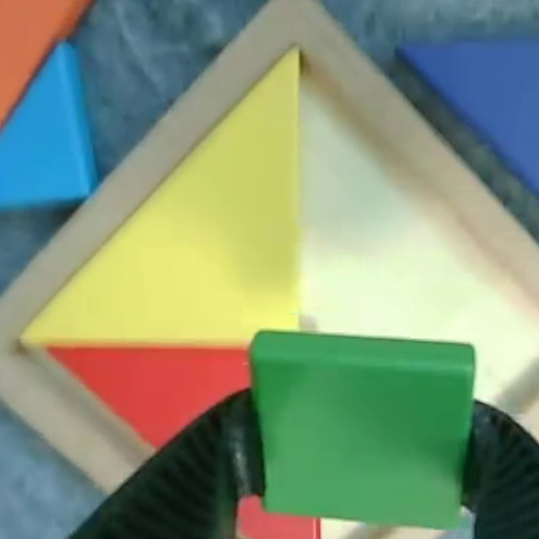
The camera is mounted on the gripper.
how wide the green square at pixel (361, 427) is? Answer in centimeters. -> Approx. 4.0 centimeters
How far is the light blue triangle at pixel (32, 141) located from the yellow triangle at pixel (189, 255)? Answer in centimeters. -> Approx. 4.4 centimeters
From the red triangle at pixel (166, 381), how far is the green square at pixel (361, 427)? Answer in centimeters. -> Approx. 7.2 centimeters
